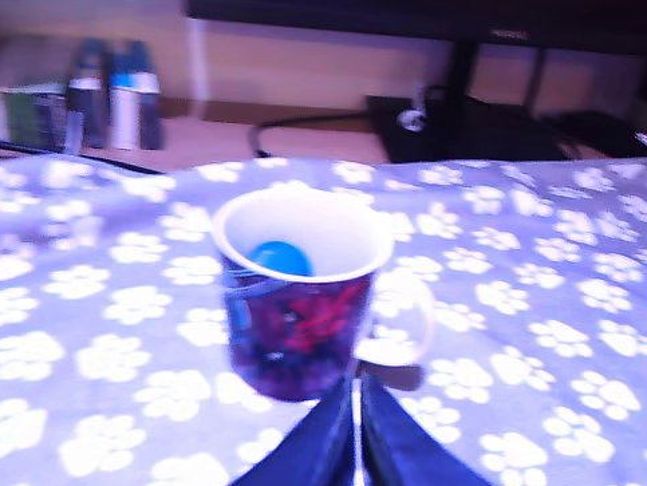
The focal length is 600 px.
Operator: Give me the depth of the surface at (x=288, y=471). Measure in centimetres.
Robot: About 8.7 cm from the camera.
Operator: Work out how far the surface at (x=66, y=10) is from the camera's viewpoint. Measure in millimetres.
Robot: Depth: 587 mm.
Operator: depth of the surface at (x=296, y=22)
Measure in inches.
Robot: About 19.8 in.
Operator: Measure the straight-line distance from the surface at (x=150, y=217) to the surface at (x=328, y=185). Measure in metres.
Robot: Close to 0.135 m.
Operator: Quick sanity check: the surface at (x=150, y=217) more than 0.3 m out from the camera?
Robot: Yes.
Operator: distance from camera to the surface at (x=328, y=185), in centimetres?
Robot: Somewhere near 46.2 cm.
